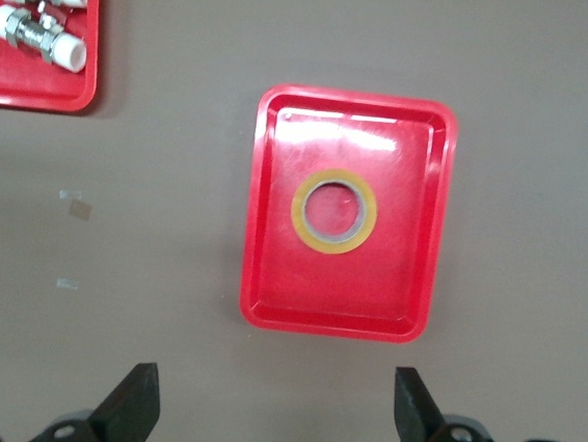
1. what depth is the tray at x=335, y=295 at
Approximately 57.8 centimeters
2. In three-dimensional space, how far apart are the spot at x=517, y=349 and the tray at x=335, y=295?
Approximately 28.5 centimeters
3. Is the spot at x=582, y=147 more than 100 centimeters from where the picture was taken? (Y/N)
N
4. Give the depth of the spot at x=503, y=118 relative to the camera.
Approximately 54.4 centimeters
